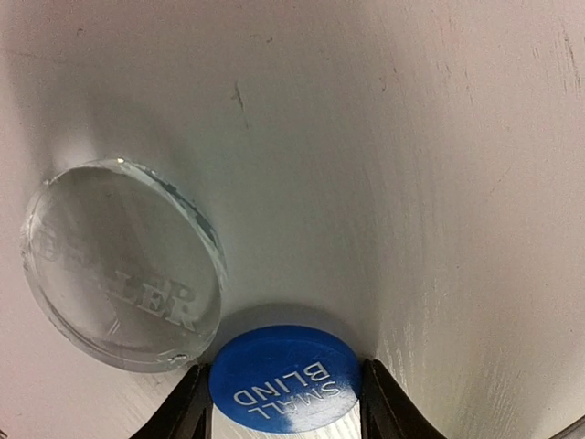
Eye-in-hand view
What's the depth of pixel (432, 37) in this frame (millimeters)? 60
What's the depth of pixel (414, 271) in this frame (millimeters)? 81
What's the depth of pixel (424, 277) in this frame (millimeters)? 81
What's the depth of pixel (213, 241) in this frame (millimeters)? 76
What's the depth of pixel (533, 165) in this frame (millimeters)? 71
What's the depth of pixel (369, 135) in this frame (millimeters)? 69
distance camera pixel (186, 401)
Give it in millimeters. 70
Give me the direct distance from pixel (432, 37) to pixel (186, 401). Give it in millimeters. 109
